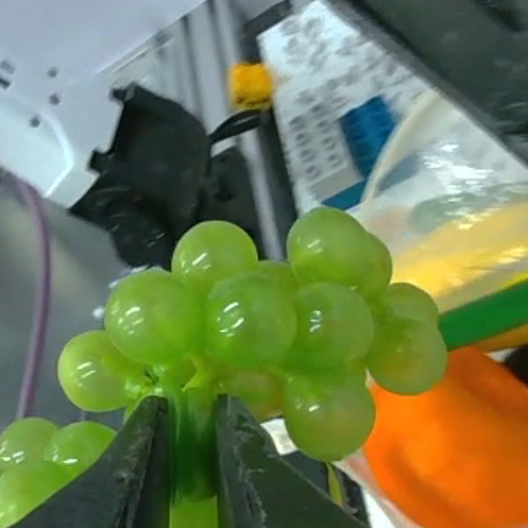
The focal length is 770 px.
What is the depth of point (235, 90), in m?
0.61
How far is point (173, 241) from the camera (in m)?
0.47
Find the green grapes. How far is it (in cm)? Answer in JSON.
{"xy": [255, 322], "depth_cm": 14.8}
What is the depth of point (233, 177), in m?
0.59
